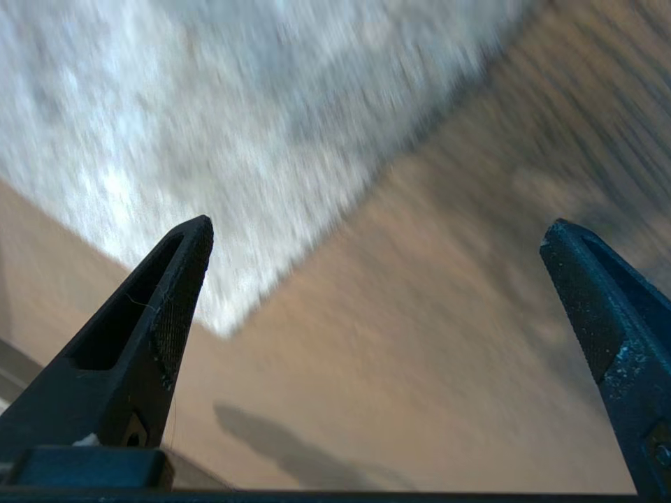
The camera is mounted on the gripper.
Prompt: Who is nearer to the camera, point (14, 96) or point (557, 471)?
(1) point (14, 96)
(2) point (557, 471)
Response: (1) point (14, 96)

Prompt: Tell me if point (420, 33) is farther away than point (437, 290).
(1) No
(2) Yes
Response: (1) No

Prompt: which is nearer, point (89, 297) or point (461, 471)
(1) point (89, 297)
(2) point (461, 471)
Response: (2) point (461, 471)

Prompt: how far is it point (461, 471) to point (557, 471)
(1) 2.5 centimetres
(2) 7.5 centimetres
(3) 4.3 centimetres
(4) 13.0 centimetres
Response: (2) 7.5 centimetres

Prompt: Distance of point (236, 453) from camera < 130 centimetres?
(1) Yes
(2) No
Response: (1) Yes

